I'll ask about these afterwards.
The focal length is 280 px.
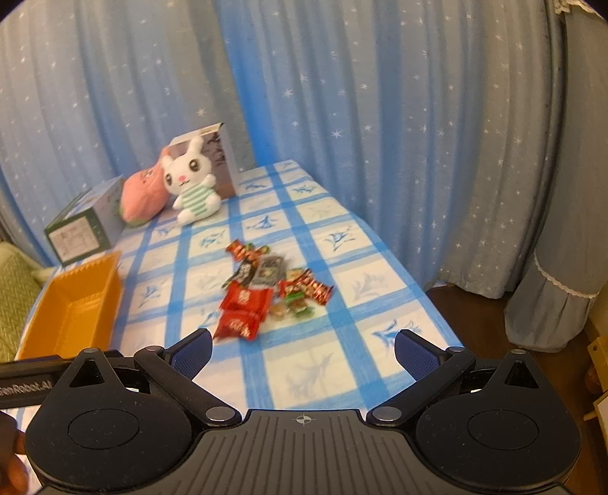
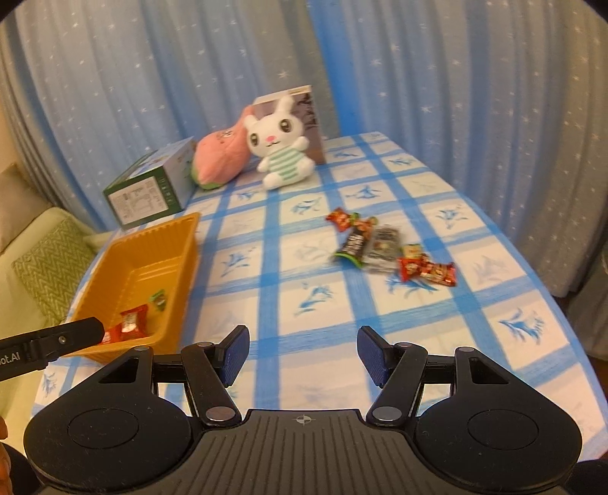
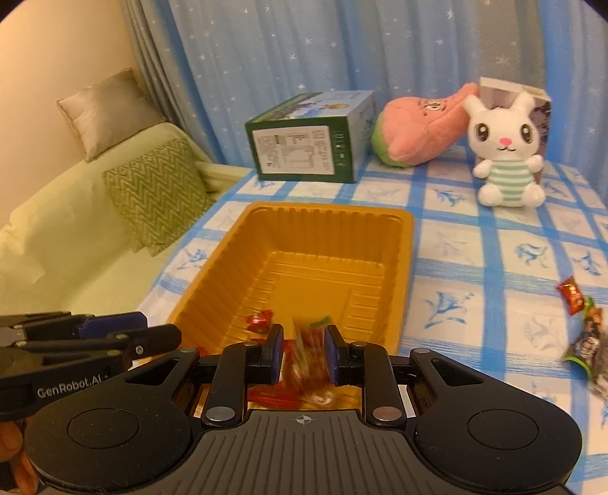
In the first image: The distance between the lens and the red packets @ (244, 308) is 38.2 centimetres.
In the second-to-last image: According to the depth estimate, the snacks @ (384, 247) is 36.3 centimetres from the camera.
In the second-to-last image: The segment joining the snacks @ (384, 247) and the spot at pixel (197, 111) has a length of 82.2 centimetres.
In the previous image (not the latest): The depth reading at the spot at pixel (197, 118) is 84.1 centimetres.
